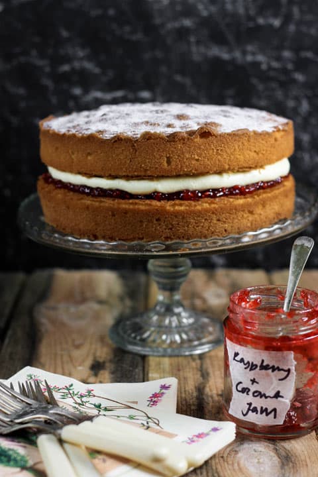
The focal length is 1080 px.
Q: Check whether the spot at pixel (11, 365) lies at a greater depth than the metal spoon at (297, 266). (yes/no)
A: Yes
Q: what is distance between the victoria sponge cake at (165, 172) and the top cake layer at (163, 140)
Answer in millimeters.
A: 25mm
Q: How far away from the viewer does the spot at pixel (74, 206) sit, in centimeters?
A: 87.3cm
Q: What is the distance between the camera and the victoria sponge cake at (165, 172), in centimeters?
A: 83.8cm
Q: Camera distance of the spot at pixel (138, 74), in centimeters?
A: 108.8cm
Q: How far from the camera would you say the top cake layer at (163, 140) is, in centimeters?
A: 83.3cm
